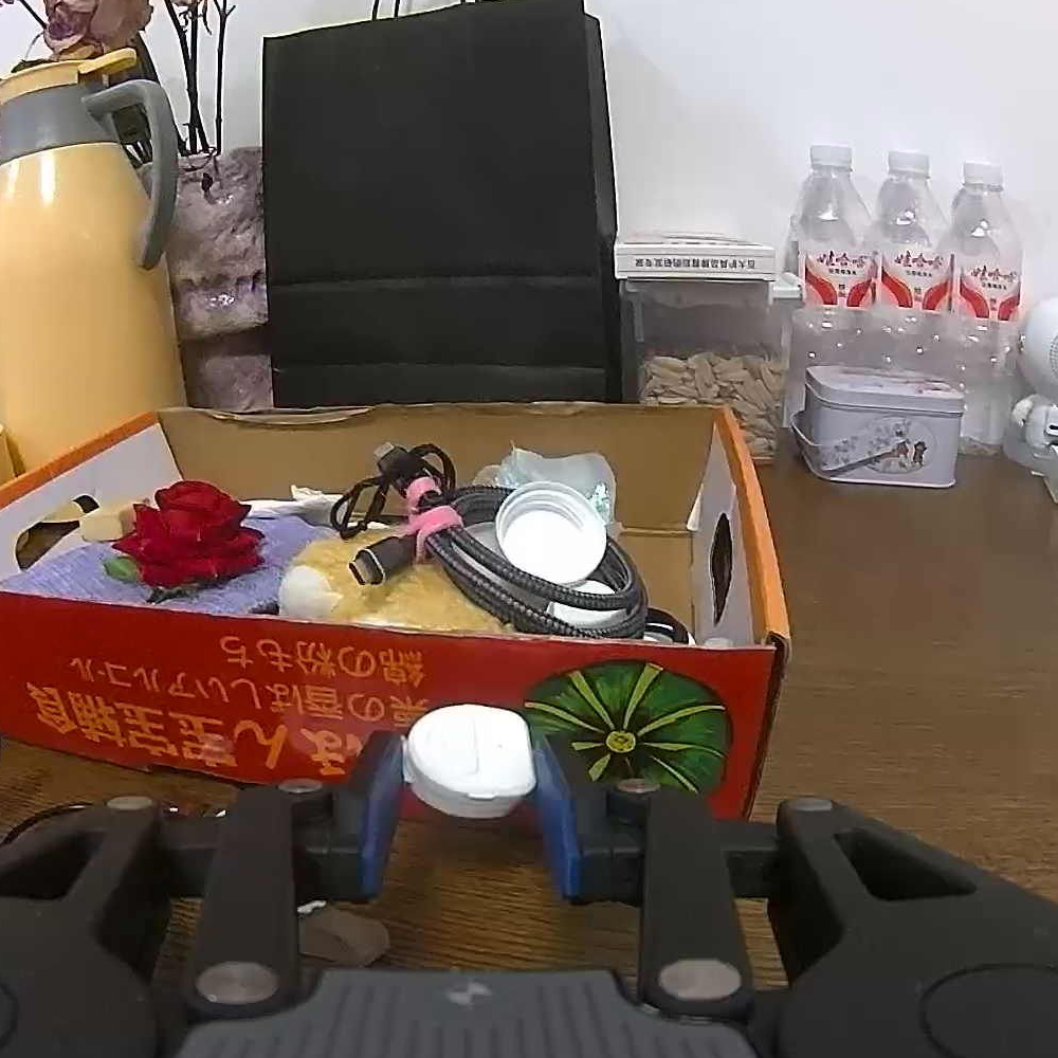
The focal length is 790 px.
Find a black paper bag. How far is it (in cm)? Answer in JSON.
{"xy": [434, 212], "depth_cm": 51.0}
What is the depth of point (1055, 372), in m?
0.465
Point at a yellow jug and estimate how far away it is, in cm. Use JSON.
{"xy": [74, 296], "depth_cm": 43.6}
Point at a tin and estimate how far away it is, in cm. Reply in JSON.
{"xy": [878, 423], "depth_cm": 45.7}
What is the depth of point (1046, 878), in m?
0.176
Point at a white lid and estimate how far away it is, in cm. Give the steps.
Position in the image: (550, 529)
Endpoints: (501, 505), (604, 556)
Span in pixels = √((604 - 501)² + (556 - 505)²) = 115 px
Physical span ≈ 4.3 cm
Depth = focal length × physical span / span in pixels = 790 × 4.3 / 115 = 29.5 cm
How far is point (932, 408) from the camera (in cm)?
44.7
